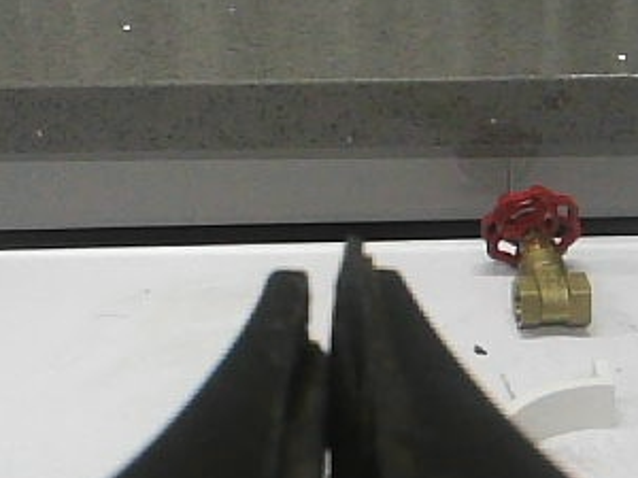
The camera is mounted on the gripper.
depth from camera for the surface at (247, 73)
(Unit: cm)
It's about 56.3 centimeters away.
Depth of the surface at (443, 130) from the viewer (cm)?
The surface at (443, 130) sits about 56.1 centimeters away.
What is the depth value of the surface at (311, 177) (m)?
The camera is 0.579 meters from the surface at (311, 177).
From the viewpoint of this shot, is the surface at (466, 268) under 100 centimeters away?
yes
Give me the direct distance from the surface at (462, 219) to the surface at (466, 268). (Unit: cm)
I get 4.8 centimeters.
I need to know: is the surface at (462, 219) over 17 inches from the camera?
yes
